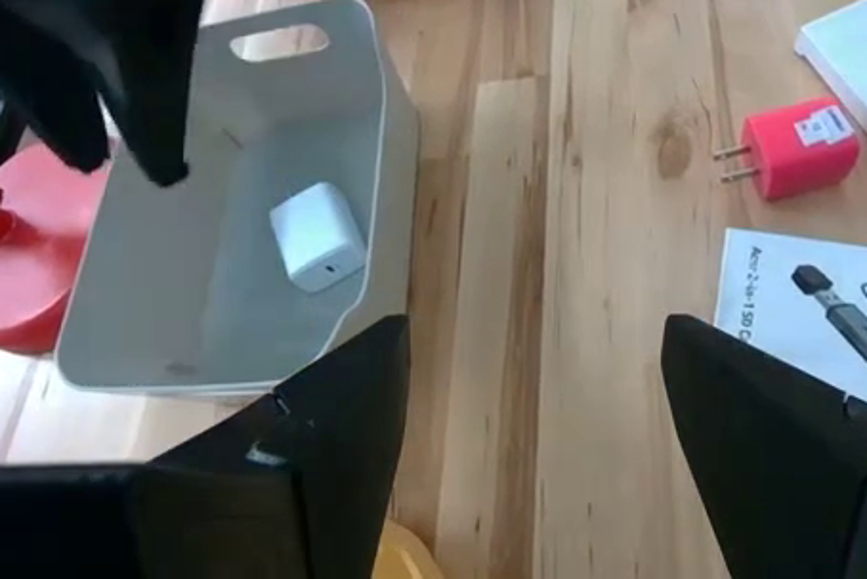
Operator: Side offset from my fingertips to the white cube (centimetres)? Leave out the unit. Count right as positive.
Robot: -10.3
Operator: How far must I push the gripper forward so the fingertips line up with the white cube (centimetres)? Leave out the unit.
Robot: 21.0
